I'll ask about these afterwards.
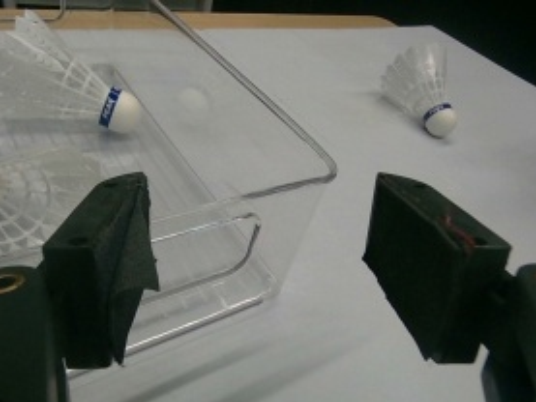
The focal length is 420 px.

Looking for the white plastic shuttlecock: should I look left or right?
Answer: right
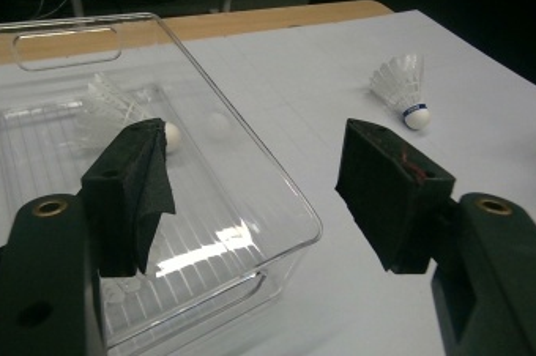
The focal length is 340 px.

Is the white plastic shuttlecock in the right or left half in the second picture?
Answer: right
